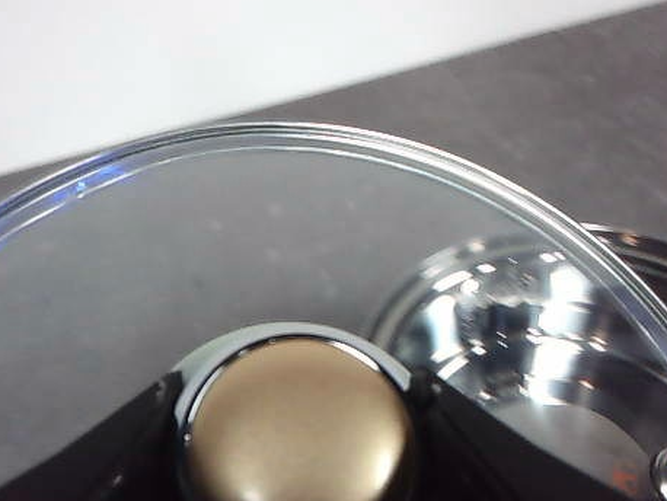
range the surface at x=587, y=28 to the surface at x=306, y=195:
46 cm
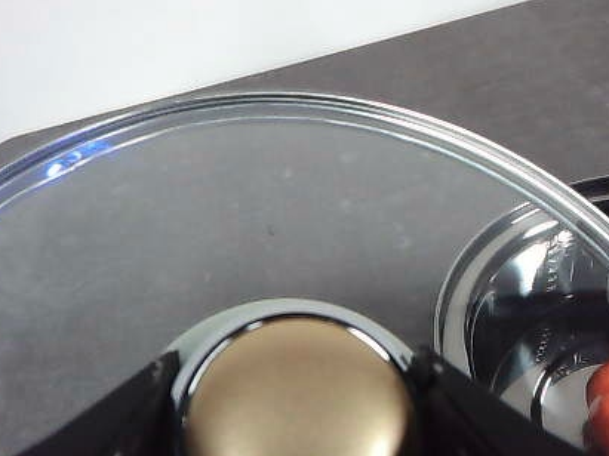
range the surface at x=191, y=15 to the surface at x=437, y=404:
74 cm
